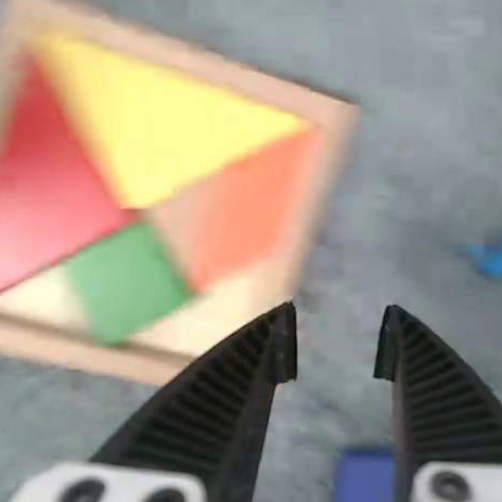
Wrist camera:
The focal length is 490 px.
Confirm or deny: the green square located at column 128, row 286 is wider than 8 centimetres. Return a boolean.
False

